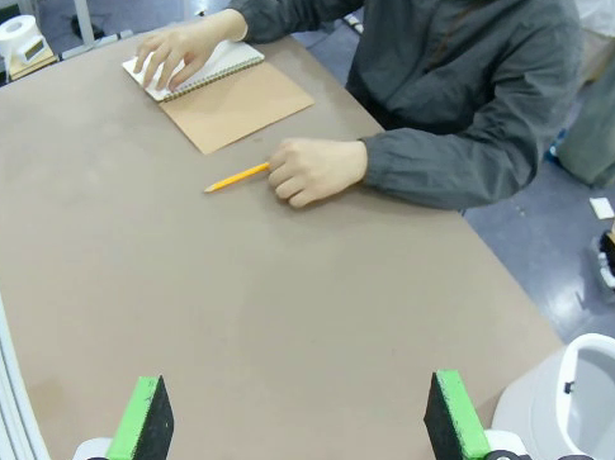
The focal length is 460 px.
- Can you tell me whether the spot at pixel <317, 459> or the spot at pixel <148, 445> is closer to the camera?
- The spot at pixel <148, 445>.
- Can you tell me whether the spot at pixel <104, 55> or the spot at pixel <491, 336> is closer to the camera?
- The spot at pixel <491, 336>.
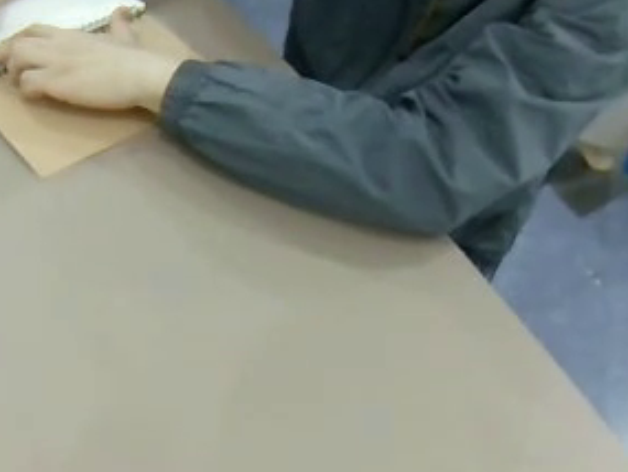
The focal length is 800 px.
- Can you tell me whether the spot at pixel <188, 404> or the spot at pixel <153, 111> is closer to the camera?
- The spot at pixel <188, 404>.
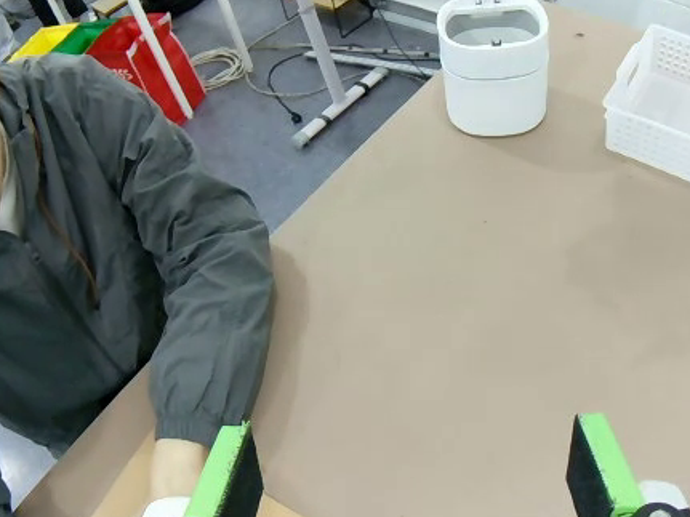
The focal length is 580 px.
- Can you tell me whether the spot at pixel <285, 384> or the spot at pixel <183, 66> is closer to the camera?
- The spot at pixel <285, 384>.
